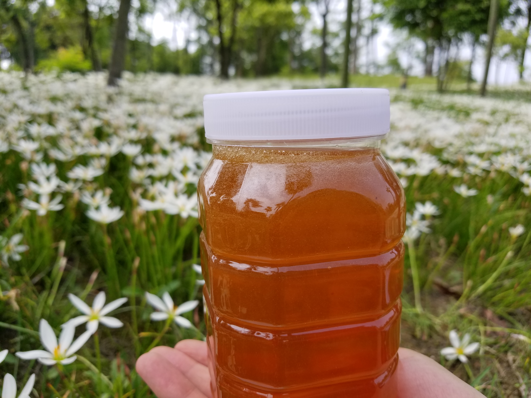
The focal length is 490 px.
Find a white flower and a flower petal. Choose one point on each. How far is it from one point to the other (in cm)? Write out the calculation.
White flower: pixel (55, 346), depth ~ 32.8 cm
Flower petal: pixel (33, 354), depth ~ 31.5 cm
Difference in the image plane ~ 0.8 cm
Depth difference = 32.8 - 31.5 = 1.3 cm
Straight-line distance = sqrt(difference in the image plane**2 + depth difference**2) = sqrt(0.8**2 + 1.3**2) = 1.5 cm
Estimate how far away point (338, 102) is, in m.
0.29
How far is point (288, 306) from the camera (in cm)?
31.3
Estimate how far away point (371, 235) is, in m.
0.31
